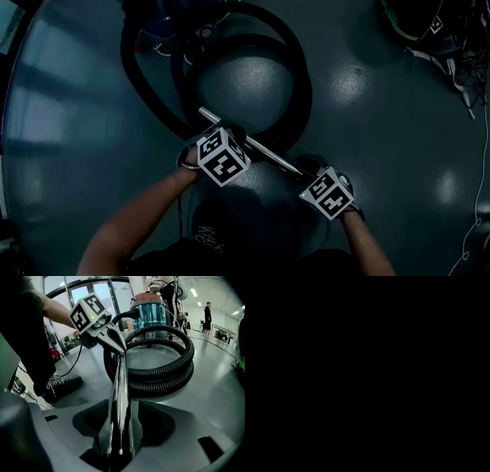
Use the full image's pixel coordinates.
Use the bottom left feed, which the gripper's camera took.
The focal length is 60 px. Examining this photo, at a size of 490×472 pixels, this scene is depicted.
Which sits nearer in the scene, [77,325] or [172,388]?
[77,325]

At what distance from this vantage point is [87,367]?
428 millimetres

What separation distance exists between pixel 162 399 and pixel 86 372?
420 mm

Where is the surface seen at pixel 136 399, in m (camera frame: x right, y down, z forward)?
(0.042, 0.079, 0.178)

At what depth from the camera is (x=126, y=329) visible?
237.4cm

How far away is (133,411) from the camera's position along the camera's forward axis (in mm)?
154

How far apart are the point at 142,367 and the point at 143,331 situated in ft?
1.029

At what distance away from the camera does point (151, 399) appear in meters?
0.165

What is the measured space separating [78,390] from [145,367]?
341 millimetres

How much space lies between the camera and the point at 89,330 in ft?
0.407

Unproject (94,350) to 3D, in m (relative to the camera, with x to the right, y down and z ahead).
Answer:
(-0.369, -0.312, 0.749)

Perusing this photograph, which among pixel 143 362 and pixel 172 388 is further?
pixel 143 362

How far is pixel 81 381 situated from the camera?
289mm

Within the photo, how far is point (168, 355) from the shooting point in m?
0.299

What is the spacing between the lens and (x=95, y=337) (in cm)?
14.5

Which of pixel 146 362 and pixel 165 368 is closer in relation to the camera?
pixel 165 368

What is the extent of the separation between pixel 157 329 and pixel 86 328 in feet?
1.466
